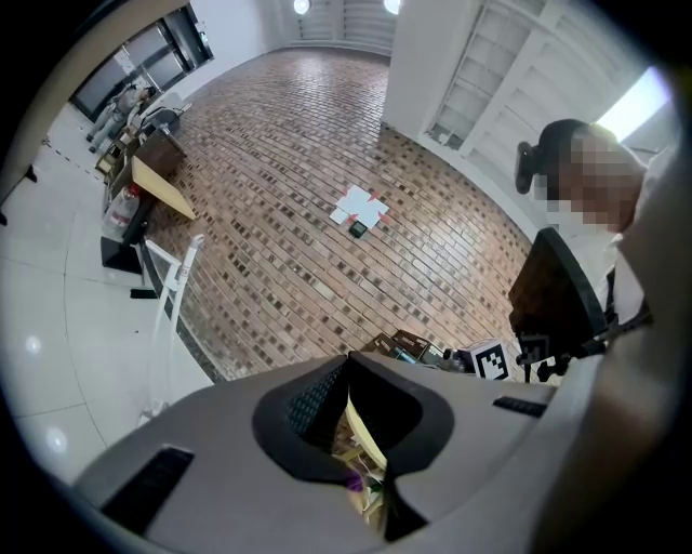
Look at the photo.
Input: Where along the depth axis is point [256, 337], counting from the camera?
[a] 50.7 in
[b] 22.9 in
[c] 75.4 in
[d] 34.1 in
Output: [d] 34.1 in
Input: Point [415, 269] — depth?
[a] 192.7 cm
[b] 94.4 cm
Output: [b] 94.4 cm
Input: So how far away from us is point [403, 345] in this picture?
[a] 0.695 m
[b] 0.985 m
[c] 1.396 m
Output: [a] 0.695 m
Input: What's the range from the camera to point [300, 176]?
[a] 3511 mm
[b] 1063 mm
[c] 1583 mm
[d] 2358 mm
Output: [b] 1063 mm
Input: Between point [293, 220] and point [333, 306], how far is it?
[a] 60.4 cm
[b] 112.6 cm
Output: [a] 60.4 cm
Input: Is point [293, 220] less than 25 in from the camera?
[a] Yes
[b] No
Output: [b] No
